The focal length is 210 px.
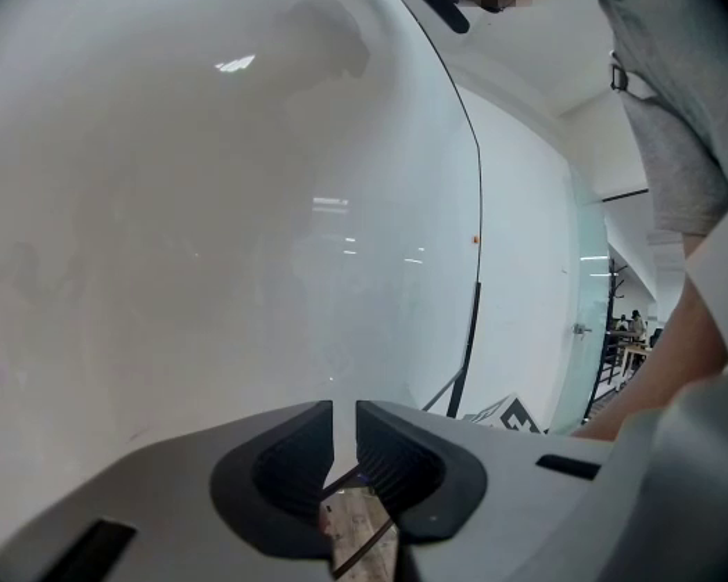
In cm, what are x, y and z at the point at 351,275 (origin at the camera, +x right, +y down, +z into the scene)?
(-1.1, -1.4, 18.5)

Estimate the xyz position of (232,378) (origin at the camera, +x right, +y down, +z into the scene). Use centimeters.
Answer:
(-7.9, 5.3, 10.6)

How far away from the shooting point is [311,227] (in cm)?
14.5

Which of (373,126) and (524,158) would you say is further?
(524,158)

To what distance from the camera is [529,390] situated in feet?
3.881

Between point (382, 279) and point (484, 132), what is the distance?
1472 millimetres

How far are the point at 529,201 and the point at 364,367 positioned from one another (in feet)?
5.090

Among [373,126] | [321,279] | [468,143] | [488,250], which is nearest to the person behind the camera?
[321,279]

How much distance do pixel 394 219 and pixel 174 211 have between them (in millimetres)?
208

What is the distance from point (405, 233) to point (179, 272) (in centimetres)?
23.6

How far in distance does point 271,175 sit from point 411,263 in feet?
0.678

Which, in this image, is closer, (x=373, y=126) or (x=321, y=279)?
(x=321, y=279)

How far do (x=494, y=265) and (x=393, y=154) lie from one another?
1.075m

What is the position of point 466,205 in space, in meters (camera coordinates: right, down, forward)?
(0.287, -0.239, 0.537)

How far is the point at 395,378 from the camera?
280 mm

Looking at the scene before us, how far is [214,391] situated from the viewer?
0.097 meters

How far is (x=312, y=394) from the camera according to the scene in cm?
16.0

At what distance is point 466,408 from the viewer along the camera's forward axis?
1065 millimetres

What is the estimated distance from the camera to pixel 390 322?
24.9 centimetres

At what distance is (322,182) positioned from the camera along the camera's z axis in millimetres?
148

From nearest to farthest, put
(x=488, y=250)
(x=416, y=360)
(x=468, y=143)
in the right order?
1. (x=416, y=360)
2. (x=468, y=143)
3. (x=488, y=250)

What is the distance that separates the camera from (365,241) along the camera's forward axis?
196 mm

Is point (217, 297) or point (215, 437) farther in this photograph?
point (217, 297)
